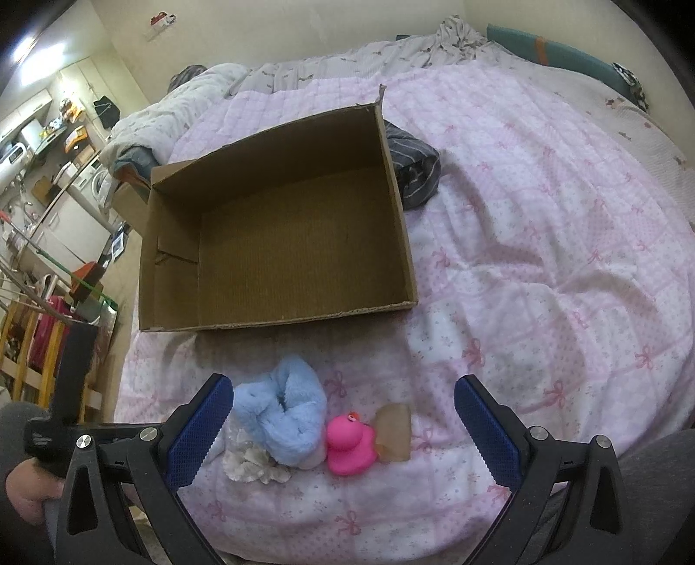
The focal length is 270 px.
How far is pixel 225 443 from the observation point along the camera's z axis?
21.8 centimetres

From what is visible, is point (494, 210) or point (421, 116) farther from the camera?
point (421, 116)

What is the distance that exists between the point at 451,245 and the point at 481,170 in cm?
13.9

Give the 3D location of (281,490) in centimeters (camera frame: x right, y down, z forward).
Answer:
(-5.6, 16.6, 18.8)

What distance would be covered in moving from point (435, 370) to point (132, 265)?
203.9cm

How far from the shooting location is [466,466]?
17.0 centimetres

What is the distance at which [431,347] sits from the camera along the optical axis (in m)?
0.22

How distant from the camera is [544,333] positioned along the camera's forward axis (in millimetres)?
188

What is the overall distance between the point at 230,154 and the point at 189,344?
23.4cm

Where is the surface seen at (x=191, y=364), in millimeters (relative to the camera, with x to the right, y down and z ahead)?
(-186, 77, 280)

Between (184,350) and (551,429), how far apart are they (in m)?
0.40

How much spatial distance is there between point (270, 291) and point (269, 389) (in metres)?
0.14

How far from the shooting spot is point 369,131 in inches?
8.96

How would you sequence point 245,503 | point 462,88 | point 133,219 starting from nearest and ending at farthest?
1. point 245,503
2. point 462,88
3. point 133,219

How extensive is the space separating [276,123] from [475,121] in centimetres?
53.0

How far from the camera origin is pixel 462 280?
261 millimetres

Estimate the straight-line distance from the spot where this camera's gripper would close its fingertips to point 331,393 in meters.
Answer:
0.11

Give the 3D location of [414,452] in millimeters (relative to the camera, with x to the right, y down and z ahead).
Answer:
(55, 122, 185)

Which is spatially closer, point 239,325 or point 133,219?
point 239,325

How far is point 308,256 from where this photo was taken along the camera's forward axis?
299mm

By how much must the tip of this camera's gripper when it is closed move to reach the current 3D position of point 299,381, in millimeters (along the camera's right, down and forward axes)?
(-37, 26, 71)

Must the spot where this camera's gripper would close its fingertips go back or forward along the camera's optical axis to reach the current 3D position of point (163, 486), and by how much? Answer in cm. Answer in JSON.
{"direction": "back", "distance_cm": 8.7}

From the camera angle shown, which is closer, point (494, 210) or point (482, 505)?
point (482, 505)

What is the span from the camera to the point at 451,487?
0.16 meters

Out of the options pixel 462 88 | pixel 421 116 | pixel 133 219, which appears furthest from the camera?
pixel 133 219

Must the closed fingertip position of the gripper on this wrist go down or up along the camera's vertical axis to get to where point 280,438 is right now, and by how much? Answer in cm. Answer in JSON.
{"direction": "down", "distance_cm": 6.1}

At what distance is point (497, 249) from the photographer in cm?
26.0
